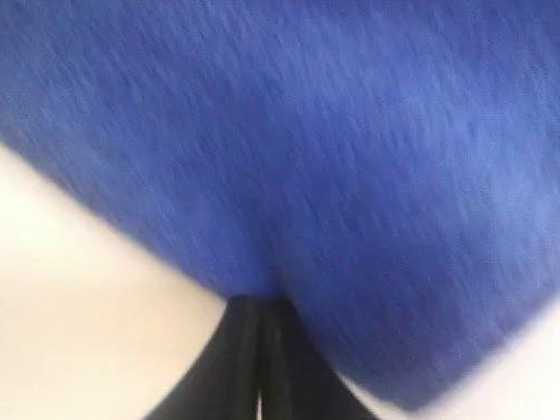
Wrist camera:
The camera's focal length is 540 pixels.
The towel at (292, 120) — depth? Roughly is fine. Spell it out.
One hundred seven millimetres.

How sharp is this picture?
The picture is blurry, with soft edges and little fine detail.

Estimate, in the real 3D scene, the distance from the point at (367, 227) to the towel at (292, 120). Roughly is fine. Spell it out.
Twenty-six millimetres.

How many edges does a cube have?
A cube has twelve edges.

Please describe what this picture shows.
A blurry close-up shows a fuzzy blue cloth on a pale surface, with dark gripper fingers at the bottom edge.

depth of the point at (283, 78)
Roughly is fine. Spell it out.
One hundred five millimetres.

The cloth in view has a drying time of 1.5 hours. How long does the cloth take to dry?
1.5 hours

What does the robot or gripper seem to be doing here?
It seems to be gripping or handling a piece of soft cloth.

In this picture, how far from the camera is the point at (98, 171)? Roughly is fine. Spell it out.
One hundred fourteen millimetres.

